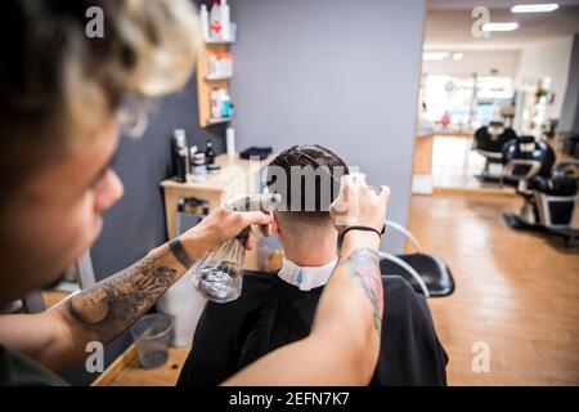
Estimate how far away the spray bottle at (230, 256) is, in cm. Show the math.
Edges: (256, 194), (211, 301)
Real size ≈ 32.6 cm
Apparent size = √((256 − 211)² + (301 − 194)²) = 116 px
Focal length ≈ 390 px
Distance from the camera = focal length × real size / apparent size = 390 × 32.6 / 116 = 109.6 cm
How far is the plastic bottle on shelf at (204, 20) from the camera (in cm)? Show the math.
Edges: (203, 3), (205, 41)
Real size ≈ 24.4 cm
Apparent size = √((205 − 203)² + (41 − 3)²) = 38 px
Distance from the camera = focal length × real size / apparent size = 390 × 24.4 / 38 = 250.4 cm
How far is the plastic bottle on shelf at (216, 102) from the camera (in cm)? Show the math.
Edges: (215, 89), (216, 118)
Real size ≈ 20.4 cm
Apparent size = √((216 − 215)² + (118 − 89)²) = 29 px
Distance from the camera = focal length × real size / apparent size = 390 × 20.4 / 29 = 274.3 cm
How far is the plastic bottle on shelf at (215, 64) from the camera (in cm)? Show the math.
Edges: (214, 53), (214, 78)
Real size ≈ 17.3 cm
Apparent size = 78 − 53 = 25 px
Distance from the camera = focal length × real size / apparent size = 390 × 17.3 / 25 = 269.9 cm
